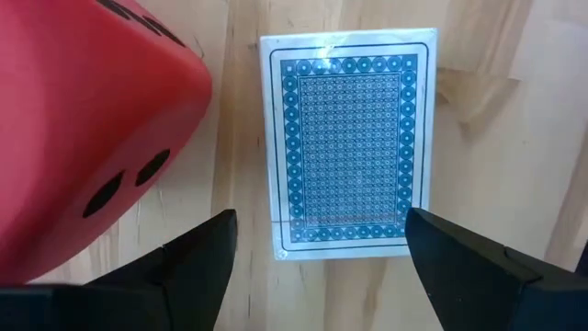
> For my lab report, what is the width of the blue card pack at pixel (346, 142)?
Around 0.065 metres.
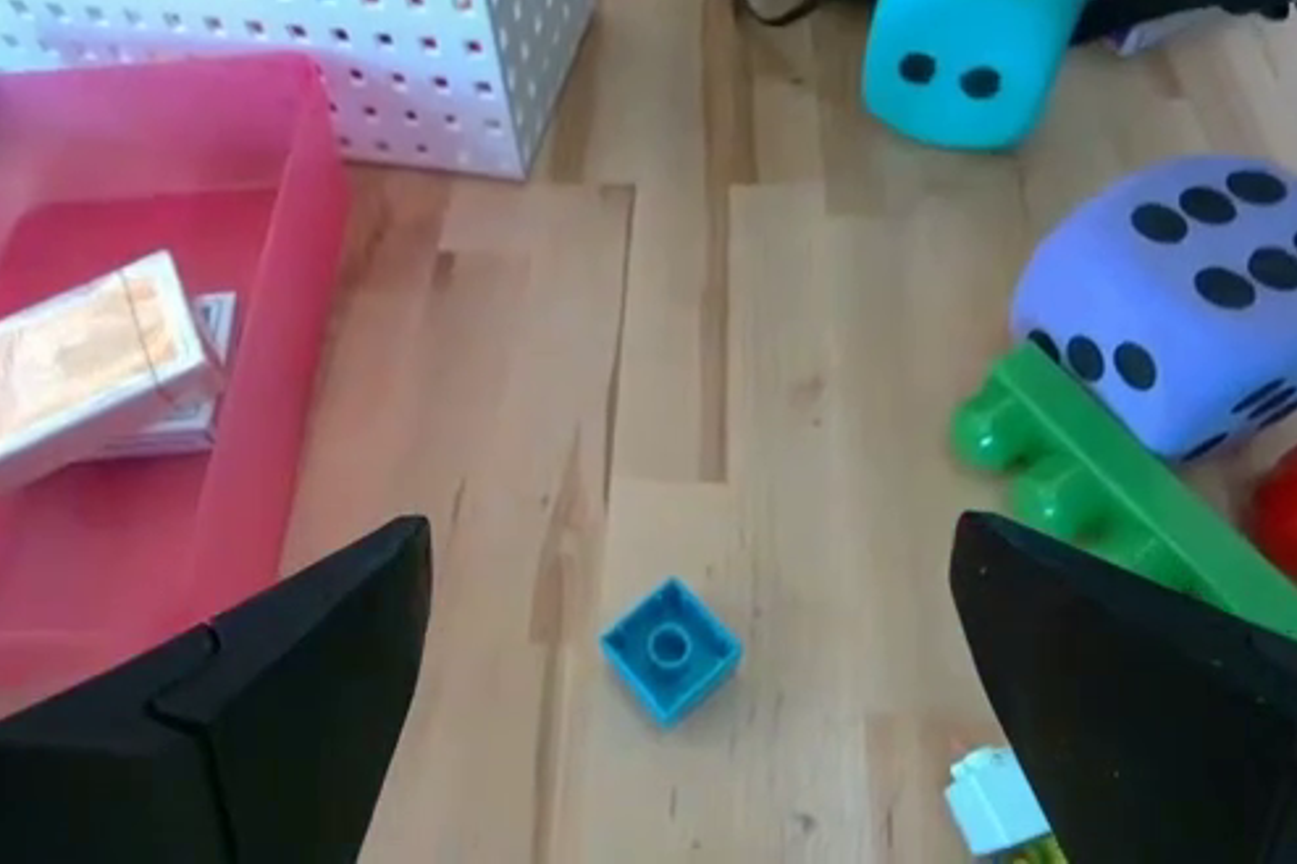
> For my lab report, what is the width of the small blue brick at pixel (668, 647)?
Around 0.035 metres.
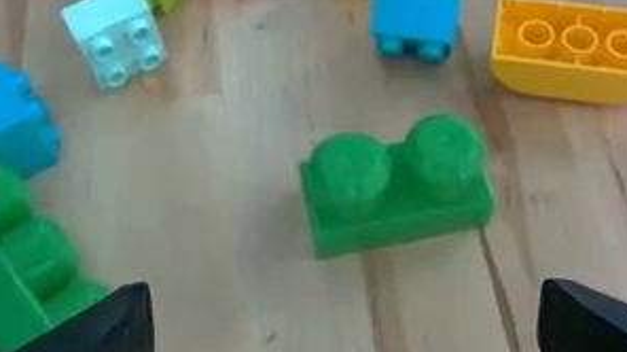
> For my lab report, what is the width of the two-stud green brick at pixel (395, 189)?
Around 0.035 metres.
